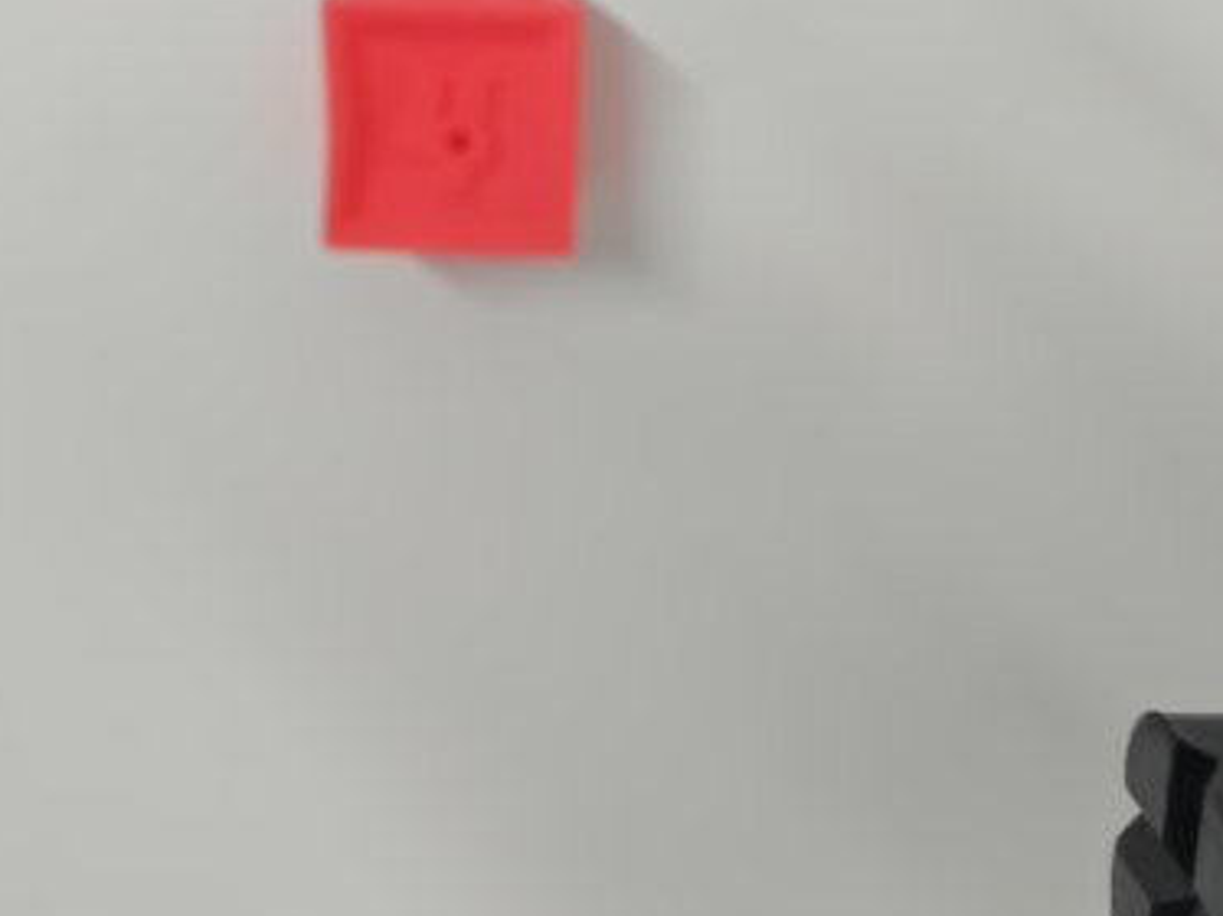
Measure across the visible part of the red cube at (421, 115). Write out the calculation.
True size ≈ 5.2 cm
Edge pixels: (328, 113), (577, 121)
Size in the image = sqrt((577 - 328)^2 + (121 - 113)^2) = 249 px
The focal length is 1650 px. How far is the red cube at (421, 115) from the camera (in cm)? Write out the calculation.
Distance = focal length * true size / size in the image = 1650 * 5.2 / 249 = 34.5 cm
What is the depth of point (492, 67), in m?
0.346
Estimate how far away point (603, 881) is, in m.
0.450
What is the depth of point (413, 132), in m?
0.349
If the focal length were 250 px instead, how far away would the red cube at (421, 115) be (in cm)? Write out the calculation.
Distance = focal length * true size / size in the image = 250 * 5.2 / 249 = 5.2 cm
